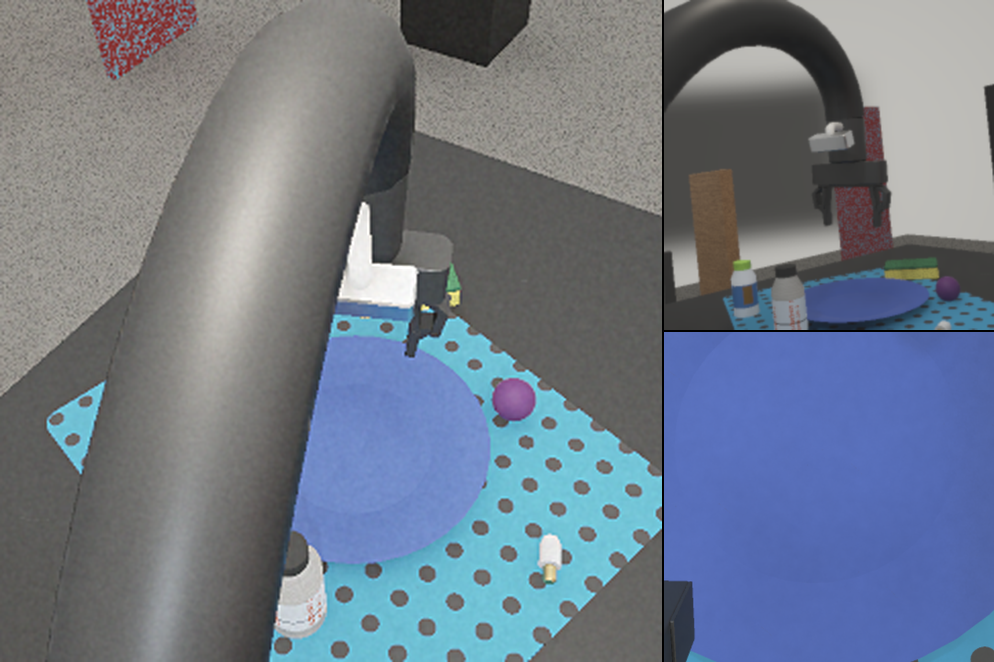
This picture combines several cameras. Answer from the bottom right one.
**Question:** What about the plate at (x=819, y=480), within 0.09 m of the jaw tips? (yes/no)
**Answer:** No

